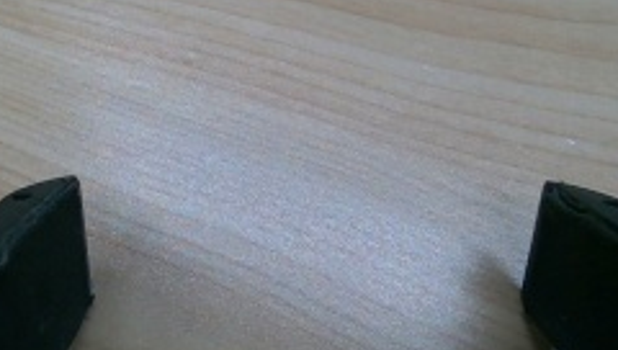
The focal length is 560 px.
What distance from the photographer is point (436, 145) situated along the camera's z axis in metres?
0.12

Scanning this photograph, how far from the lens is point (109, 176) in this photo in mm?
110

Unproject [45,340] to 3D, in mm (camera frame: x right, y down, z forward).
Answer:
(-36, 23, 73)

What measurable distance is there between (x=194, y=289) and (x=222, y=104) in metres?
0.04

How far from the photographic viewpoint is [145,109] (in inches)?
4.65

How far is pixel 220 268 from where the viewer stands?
0.337 feet

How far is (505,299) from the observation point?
4.12 inches

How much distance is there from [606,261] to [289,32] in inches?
3.28

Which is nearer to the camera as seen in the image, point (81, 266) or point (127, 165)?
point (81, 266)

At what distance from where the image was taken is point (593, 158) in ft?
0.40

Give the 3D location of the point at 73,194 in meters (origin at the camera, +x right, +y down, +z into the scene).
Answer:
(-0.036, 0.003, 0.083)

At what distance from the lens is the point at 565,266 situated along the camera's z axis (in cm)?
8.4

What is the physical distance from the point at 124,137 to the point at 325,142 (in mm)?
42

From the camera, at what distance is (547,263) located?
8.8 cm

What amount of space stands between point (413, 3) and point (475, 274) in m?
0.07

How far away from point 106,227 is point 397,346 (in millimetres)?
58

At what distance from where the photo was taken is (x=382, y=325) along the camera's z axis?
0.329ft

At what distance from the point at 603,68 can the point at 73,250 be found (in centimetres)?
11.9

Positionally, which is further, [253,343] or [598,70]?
[598,70]

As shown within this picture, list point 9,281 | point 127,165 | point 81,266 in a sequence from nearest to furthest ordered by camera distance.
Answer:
point 9,281 → point 81,266 → point 127,165

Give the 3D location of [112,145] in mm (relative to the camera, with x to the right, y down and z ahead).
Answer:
(-41, -6, 113)

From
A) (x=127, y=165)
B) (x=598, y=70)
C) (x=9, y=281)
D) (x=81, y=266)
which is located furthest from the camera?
(x=598, y=70)
